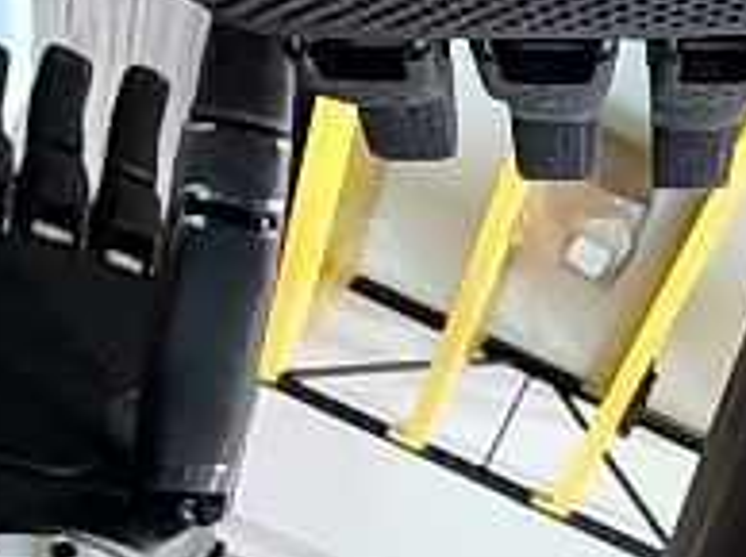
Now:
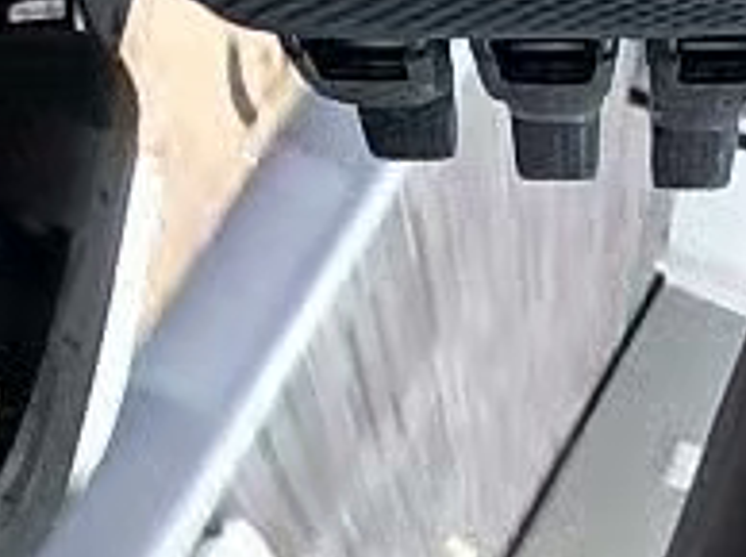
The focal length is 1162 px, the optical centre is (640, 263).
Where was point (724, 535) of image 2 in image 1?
on the gripper
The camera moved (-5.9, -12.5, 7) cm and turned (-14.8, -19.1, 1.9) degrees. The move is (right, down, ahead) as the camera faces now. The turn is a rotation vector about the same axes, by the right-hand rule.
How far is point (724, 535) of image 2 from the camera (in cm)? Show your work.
Match in image 1: it moves with the camera, so can't triangulate
Depth by eye ≈ 7.5 cm
